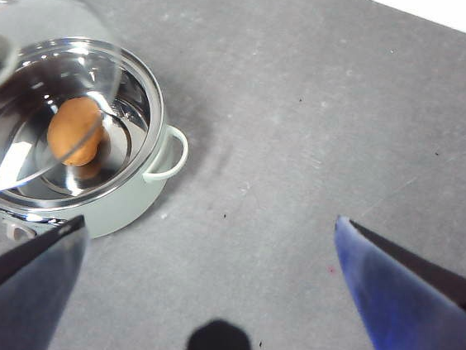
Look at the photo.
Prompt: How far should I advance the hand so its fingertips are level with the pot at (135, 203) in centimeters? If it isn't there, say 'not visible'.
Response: 28.6 centimeters

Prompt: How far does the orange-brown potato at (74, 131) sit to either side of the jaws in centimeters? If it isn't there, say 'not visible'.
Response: left by 16.9 centimeters

